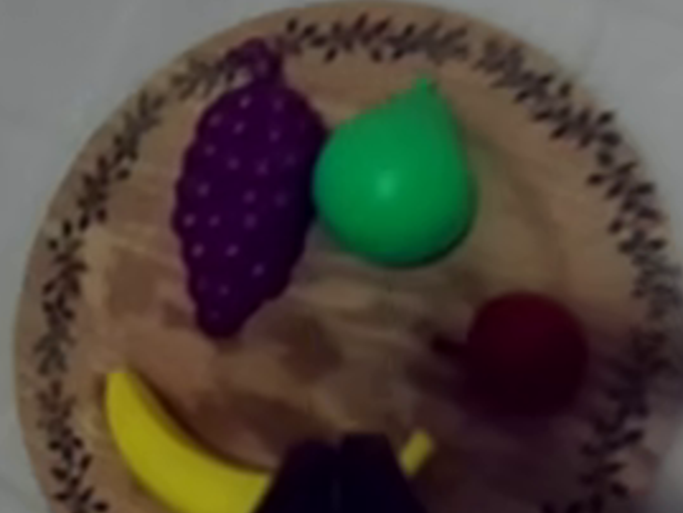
i need the depth for the spot at (341, 85)
I need it in centimetres. Just the number. -> 46.1
Compared with the spot at (643, 394), is the spot at (265, 313) farther from the camera? Return a boolean. -> True
From the camera, how far is the spot at (674, 105) in centimetres? Just the number. -> 42.0
